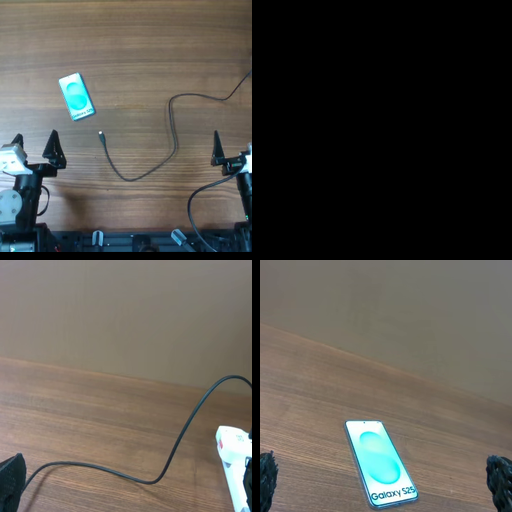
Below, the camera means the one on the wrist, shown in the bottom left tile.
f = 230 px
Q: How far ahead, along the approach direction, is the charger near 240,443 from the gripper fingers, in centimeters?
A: 19.2 cm
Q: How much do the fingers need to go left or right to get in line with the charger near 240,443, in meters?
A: right: 0.150 m
